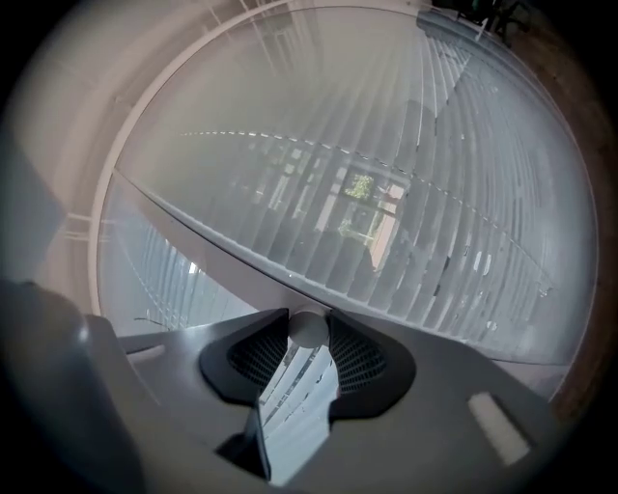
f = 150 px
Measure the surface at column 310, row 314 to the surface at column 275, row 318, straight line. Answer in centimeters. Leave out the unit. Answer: 2.4
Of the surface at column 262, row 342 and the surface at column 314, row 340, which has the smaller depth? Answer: surface at column 262, row 342
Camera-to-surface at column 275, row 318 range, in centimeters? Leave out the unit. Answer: 8.2
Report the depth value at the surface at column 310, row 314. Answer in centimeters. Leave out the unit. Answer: 9.4
